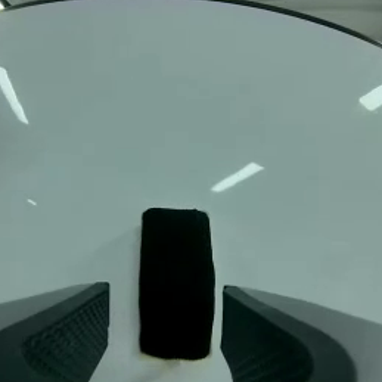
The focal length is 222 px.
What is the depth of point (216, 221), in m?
0.19
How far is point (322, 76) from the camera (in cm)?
23.8
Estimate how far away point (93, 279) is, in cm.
17.5
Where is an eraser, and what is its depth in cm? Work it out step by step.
Pixel: (176, 282)
Edges: (139, 284), (214, 284)
Apparent size = 214 - 139 = 75 px
True size ≈ 5.6 cm
Depth = focal length × true size / apparent size = 222 × 5.6 / 75 = 16.6 cm
